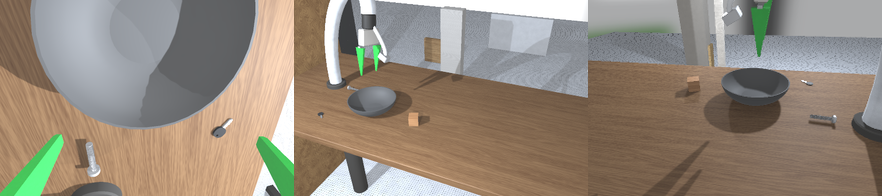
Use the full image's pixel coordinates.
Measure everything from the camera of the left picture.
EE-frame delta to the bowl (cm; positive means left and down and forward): (1, 0, 16)
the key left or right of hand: right
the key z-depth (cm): 32
